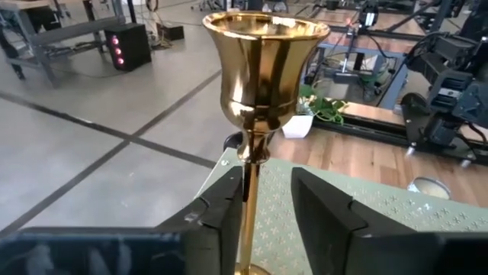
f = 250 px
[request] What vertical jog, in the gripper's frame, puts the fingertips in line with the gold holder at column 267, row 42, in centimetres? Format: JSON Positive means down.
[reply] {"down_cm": -5.7}
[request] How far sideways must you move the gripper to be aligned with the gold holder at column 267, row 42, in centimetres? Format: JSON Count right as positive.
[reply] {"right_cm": -0.4}
